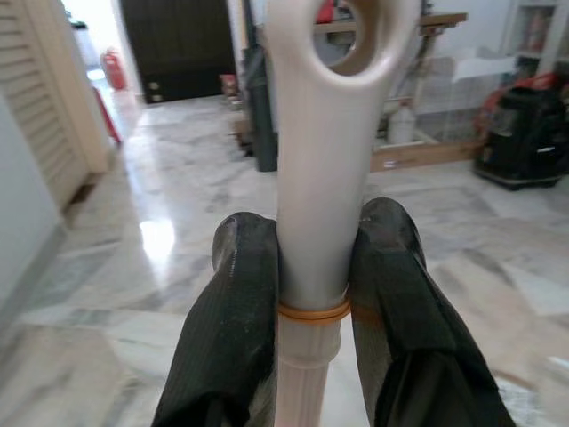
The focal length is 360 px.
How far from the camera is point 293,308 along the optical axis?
0.299ft

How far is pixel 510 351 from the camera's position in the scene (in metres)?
0.950

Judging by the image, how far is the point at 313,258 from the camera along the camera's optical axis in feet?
0.271

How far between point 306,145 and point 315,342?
0.185ft

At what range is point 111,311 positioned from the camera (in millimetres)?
1169

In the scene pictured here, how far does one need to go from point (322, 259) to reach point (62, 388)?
1.137 metres

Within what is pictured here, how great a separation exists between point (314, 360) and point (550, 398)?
3.415 feet

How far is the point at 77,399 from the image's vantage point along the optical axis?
91.3cm

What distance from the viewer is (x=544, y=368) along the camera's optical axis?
0.911 m

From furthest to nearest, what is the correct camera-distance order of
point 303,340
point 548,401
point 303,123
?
point 548,401 → point 303,340 → point 303,123

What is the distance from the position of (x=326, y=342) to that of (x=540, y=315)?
3.941 ft

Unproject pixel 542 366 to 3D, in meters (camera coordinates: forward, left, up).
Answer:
(0.916, -0.638, -0.390)

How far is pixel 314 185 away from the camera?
0.253ft

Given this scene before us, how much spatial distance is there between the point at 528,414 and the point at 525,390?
0.049 m

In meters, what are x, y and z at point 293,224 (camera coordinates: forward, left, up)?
(0.081, -0.001, -0.003)

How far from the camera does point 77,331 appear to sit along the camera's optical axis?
110.3 cm

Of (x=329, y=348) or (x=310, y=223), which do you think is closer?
(x=310, y=223)

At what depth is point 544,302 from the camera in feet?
3.543

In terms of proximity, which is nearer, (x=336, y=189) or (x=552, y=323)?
(x=336, y=189)

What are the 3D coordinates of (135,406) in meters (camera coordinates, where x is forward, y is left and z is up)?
(0.891, 0.377, -0.478)

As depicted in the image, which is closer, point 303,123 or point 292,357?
point 303,123

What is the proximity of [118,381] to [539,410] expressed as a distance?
1026 mm

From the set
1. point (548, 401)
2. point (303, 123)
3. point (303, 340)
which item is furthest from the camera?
point (548, 401)
